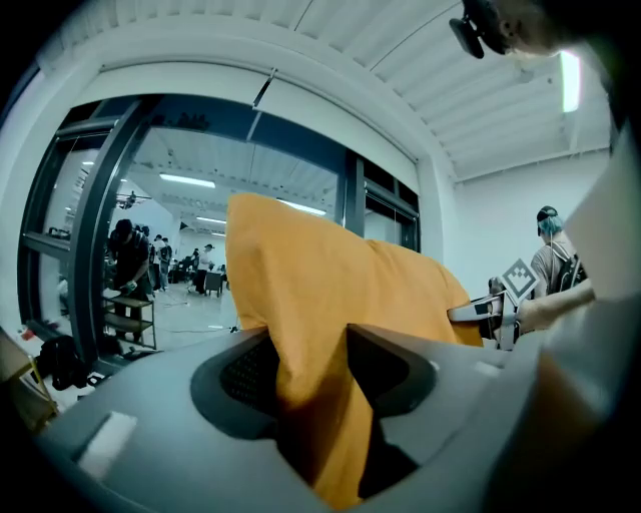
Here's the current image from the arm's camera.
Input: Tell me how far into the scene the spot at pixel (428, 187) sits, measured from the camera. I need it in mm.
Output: 1364 mm
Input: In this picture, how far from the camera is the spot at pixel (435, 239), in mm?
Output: 1277 mm
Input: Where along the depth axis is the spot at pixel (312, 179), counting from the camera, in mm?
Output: 2704 mm
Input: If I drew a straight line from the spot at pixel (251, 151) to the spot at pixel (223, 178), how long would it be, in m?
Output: 1.123 m
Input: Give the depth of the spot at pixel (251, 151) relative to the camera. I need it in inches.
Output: 78.5 in
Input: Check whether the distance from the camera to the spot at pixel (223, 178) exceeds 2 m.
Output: yes
